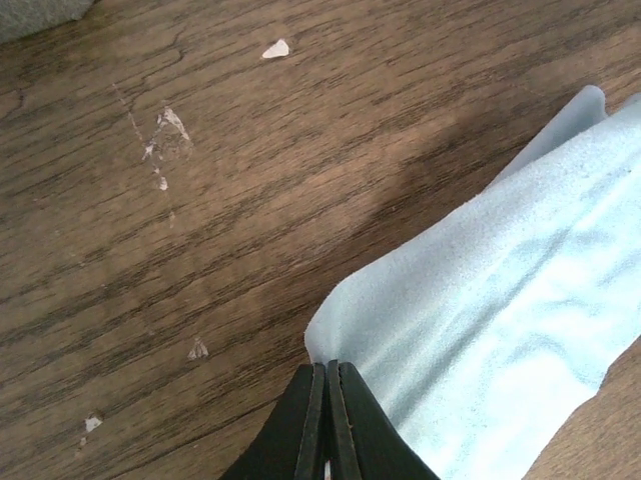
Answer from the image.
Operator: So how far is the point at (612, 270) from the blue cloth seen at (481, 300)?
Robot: roughly 4.4 cm
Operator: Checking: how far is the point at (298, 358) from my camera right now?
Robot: roughly 11.1 cm
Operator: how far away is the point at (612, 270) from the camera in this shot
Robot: roughly 12.0 cm
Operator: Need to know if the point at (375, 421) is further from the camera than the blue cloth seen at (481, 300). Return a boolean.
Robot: false
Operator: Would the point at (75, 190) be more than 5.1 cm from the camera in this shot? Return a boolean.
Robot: true
